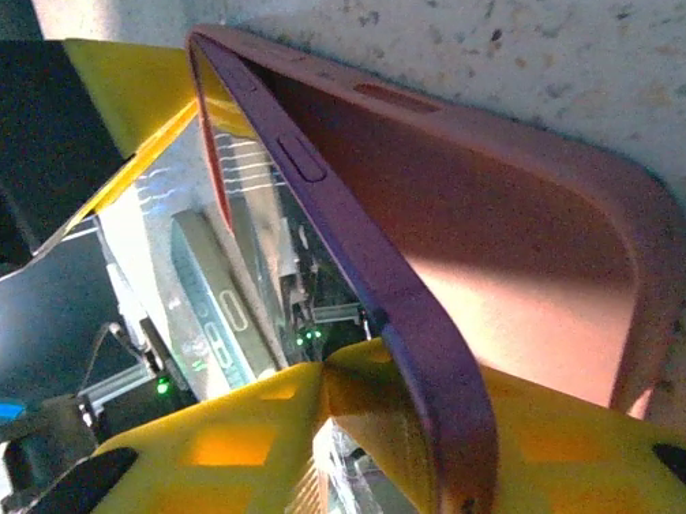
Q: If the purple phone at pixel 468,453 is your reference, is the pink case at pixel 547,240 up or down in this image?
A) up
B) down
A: A) up
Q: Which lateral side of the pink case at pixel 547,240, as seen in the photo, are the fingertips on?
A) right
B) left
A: B) left
